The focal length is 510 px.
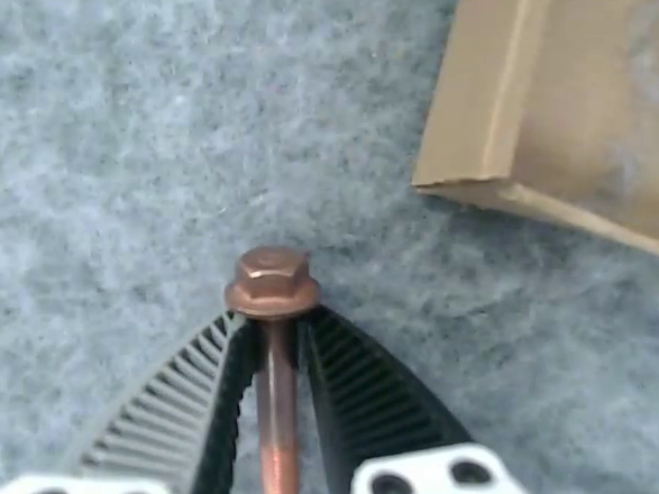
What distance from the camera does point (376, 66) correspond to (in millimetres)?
126

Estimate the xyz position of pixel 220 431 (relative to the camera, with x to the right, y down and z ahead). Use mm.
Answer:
(-19, 32, 87)

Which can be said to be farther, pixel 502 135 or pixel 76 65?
pixel 76 65

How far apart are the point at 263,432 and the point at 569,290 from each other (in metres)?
0.086

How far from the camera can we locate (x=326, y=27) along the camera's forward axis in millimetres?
124

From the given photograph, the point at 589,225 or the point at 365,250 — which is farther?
the point at 365,250

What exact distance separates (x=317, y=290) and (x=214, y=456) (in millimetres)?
42

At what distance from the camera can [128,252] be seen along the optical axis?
12.3cm

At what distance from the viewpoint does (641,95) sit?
0.435 feet

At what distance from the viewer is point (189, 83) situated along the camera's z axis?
12.2 cm

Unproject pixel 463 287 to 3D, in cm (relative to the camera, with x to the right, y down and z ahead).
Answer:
(3.4, 1.1, 13.2)

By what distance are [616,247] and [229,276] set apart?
101 mm

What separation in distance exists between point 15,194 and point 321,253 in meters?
0.075

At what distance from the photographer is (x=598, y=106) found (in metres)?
0.131

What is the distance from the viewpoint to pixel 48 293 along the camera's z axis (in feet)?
0.400

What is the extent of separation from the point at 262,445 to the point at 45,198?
0.078 m

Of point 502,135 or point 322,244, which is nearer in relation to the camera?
point 502,135

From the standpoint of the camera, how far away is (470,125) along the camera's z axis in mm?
96

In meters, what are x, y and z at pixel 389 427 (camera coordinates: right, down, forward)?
(0.010, 0.031, 0.086)

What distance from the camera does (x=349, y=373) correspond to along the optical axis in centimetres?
9.9
